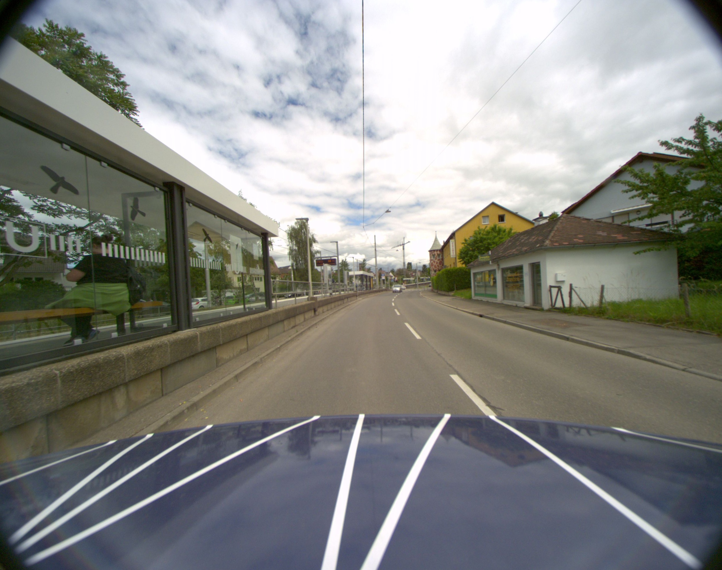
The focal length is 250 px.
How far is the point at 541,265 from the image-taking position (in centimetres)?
1093

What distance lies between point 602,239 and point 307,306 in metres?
12.6

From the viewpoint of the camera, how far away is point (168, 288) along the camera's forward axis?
379cm

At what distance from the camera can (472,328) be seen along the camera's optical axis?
9234mm

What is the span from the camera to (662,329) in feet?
21.3

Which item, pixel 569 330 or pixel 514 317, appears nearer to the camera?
pixel 569 330

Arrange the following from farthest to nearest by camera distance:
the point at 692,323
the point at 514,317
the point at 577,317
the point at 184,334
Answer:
the point at 514,317
the point at 577,317
the point at 692,323
the point at 184,334

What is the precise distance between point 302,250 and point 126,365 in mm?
44179

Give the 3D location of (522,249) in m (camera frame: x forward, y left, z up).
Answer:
(12.88, -8.16, 1.96)

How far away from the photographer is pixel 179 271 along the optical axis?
3985mm

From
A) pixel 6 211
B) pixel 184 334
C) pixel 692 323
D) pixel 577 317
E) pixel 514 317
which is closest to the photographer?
pixel 184 334

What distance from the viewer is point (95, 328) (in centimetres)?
323

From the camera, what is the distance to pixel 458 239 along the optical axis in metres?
35.2

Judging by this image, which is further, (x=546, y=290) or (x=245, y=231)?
(x=546, y=290)

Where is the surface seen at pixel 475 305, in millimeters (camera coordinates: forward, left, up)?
(15837, -7077, -1085)

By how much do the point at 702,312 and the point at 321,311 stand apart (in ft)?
41.9

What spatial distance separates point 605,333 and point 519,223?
1258 inches

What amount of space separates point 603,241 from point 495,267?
5.54 meters

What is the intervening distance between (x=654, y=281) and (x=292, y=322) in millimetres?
14390

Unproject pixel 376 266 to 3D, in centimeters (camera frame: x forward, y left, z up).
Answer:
(5105, -280, 429)

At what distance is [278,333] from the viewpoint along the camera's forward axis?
773 cm

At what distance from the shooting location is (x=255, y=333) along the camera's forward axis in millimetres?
5990
